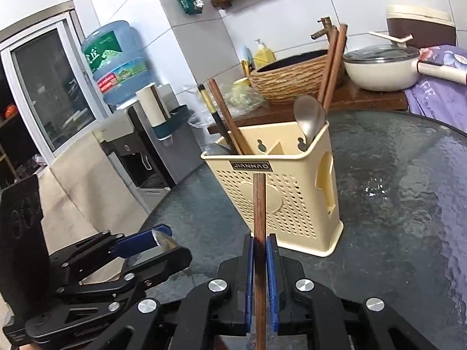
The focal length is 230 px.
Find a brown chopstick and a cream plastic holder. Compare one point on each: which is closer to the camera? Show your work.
Brown chopstick: at (327, 73), depth: about 20.4 cm
Cream plastic holder: at (302, 202), depth: about 23.0 cm
Comparison: 20.4 < 23.0
Answer: brown chopstick
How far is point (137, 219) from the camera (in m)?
1.17
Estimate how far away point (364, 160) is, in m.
0.41
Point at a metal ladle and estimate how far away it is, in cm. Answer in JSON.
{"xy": [309, 113], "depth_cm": 21.6}
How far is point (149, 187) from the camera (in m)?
1.09
